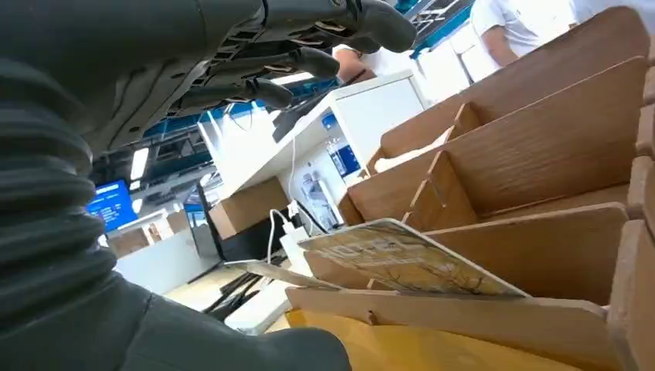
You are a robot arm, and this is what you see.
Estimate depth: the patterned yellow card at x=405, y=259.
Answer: About 3.9 inches from the camera.
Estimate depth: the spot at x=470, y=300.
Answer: About 4.2 inches from the camera.
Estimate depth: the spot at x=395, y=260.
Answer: About 4.1 inches from the camera.
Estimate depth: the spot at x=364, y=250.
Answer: About 4.1 inches from the camera.
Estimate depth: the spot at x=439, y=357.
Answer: About 5.0 inches from the camera.
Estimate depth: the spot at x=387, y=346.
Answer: About 6.0 inches from the camera.
